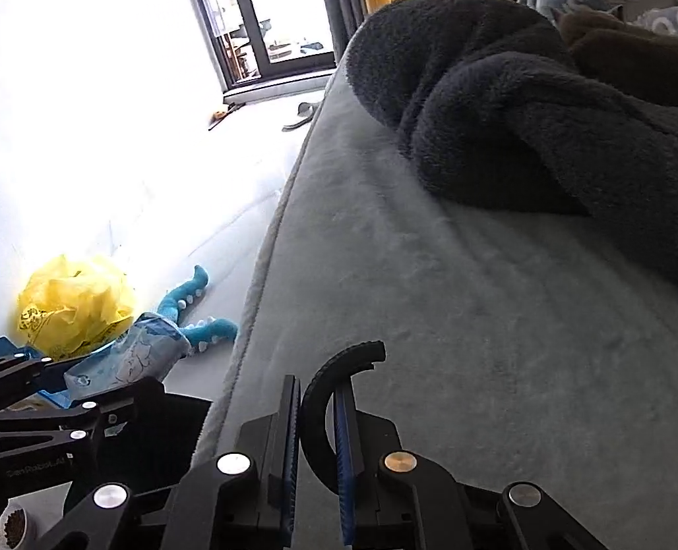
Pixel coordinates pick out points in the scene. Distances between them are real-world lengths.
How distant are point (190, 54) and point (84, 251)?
1256 millimetres

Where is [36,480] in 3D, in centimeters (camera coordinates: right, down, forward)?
(-11.5, 7.9, 10.8)

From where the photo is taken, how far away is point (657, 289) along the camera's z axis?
0.753ft

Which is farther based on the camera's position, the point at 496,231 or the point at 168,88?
the point at 168,88

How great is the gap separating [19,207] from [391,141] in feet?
3.372

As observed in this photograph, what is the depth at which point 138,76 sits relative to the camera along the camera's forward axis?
1.371 metres

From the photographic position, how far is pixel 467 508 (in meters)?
0.069

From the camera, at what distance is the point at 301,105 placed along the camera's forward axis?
68.22 inches

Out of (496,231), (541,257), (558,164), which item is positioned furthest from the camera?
(496,231)

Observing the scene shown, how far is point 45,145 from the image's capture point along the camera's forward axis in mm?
937

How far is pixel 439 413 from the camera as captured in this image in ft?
0.632

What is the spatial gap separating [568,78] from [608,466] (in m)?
0.238

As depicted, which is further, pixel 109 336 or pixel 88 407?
pixel 109 336

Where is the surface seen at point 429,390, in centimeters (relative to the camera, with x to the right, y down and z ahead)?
(4.8, 6.1, 20.4)

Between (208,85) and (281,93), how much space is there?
0.405 metres

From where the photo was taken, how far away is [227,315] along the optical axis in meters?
0.916

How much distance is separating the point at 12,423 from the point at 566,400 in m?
0.270

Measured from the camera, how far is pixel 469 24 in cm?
29.6

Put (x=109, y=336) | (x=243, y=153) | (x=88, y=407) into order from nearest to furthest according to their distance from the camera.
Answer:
1. (x=88, y=407)
2. (x=109, y=336)
3. (x=243, y=153)

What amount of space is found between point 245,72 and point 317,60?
1.506ft

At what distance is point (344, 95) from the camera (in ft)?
1.936

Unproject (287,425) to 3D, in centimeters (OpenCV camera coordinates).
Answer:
(-1.2, 3.7, 9.3)

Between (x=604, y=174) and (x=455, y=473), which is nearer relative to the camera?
(x=455, y=473)
